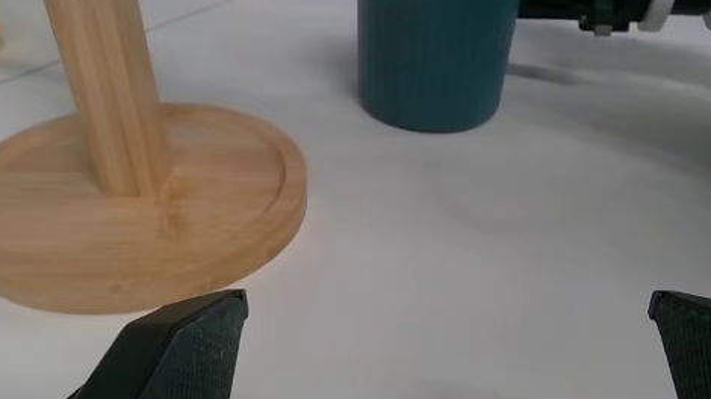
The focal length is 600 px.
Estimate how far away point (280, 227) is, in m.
0.22
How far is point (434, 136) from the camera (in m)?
0.29
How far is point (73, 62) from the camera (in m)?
0.19
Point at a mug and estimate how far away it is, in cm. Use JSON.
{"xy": [442, 11], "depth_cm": 25.2}
